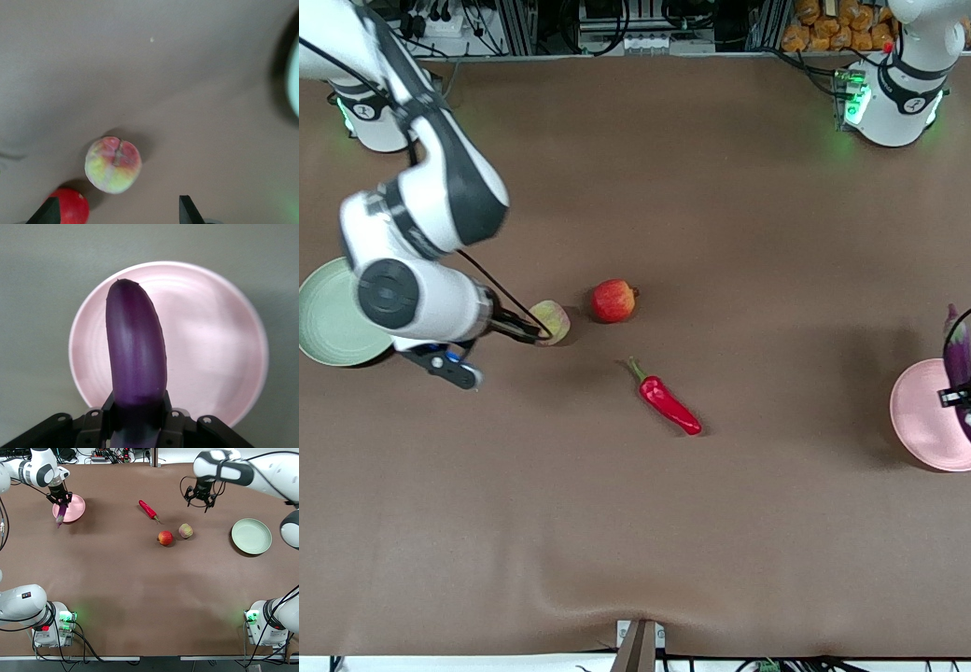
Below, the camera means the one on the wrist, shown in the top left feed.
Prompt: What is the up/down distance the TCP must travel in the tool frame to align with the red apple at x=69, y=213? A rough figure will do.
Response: It's 3 inches down.

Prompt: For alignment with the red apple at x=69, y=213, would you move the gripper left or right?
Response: The red apple at x=69, y=213? left.

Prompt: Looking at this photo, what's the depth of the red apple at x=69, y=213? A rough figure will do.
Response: Looks like 11 inches.

